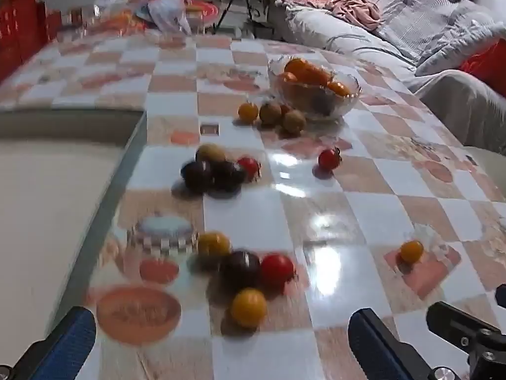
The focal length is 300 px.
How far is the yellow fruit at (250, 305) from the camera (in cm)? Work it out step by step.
Real span ≈ 2.2 cm
Edges: (239, 324), (259, 291)
Apparent span = sqrt((259 - 239)^2 + (324 - 291)^2) = 39 px
Distance = focal length * real span / apparent span = 300 * 2.2 / 39 = 16.9 cm
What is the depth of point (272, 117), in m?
0.327
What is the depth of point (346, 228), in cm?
23.1
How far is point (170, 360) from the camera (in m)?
0.157
